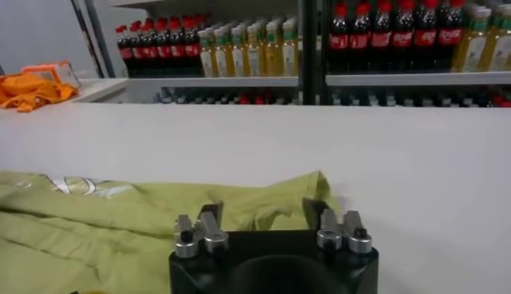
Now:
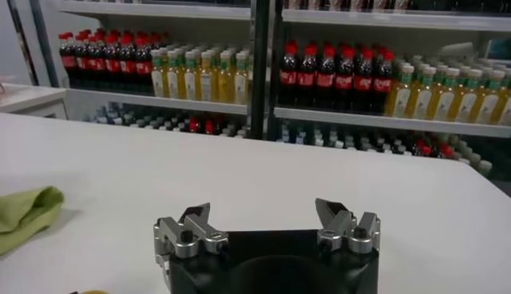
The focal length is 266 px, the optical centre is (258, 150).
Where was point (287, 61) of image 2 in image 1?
[338, 24]
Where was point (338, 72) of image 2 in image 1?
[396, 28]
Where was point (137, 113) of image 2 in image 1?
[189, 95]
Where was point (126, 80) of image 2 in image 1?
[177, 64]
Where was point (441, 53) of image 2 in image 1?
out of view
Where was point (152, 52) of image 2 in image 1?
[198, 33]
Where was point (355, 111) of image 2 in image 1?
[417, 70]
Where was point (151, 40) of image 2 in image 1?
[196, 22]
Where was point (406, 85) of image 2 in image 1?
[480, 33]
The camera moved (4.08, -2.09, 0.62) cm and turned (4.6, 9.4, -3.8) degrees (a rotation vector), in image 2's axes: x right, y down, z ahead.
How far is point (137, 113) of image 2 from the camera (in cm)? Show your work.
In image 1: (189, 95)
Lens distortion: small
Without the rotation = (189, 95) rotated by (-4.6, -9.4, 3.8) degrees = (145, 108)
Parallax in x = 145 - 137 = 8 px, too small to triangulate
Depth ≈ 138.1 cm
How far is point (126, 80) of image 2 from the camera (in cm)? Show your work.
In image 1: (177, 64)
Lens distortion: small
Without the rotation = (177, 64) rotated by (-4.6, -9.4, 3.8) degrees = (135, 76)
Parallax in x = 135 - 126 = 9 px, too small to triangulate
Depth ≈ 115.0 cm
